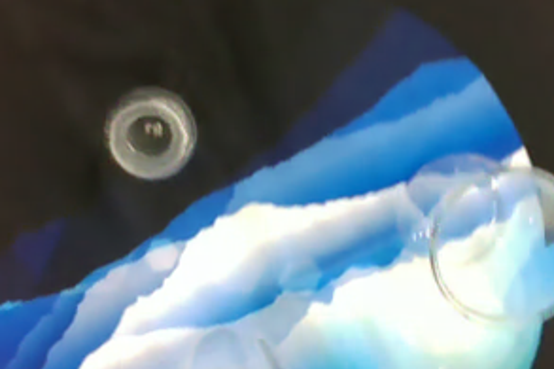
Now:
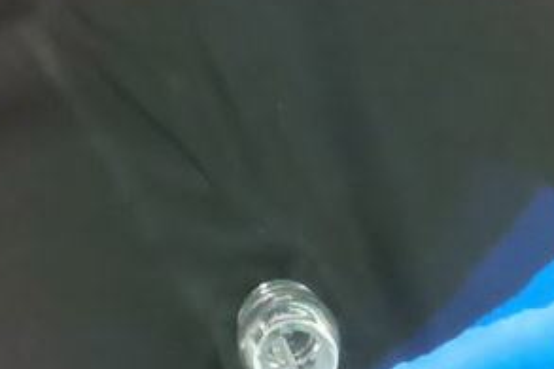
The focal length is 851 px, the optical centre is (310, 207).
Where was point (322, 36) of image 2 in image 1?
out of view
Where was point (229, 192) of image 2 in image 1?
[103, 3]
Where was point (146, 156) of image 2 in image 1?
out of view
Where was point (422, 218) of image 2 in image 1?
[284, 35]
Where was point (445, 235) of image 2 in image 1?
[305, 52]
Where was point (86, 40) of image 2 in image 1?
out of view
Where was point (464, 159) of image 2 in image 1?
out of view
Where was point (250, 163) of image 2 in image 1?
out of view
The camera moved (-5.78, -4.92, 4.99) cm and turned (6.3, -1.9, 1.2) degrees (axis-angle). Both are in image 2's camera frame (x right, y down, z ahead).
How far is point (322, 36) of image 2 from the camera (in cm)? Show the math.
In image 1: out of view, so can't triangulate
Depth by eye ≈ 42.8 cm
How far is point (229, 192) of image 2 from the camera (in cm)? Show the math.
In image 1: (103, 3)
Lens distortion: small
Corrected for the turn = (103, 3) rotated by (-6.3, 1.9, -1.2) degrees = (133, 105)
Disparity in x = 133 − 229 = -96 px
Pixels from centre = 133 − 310 = -177 px
Depth = (focal length × move right − pixels from centre × move ahead) / disparity = (851 × (-5.78) − (-177) × 4.99) / (-96) = (-4918.78 − (-883.23)) / (-96) = -4035.55 / (-96) = 42.0 cm
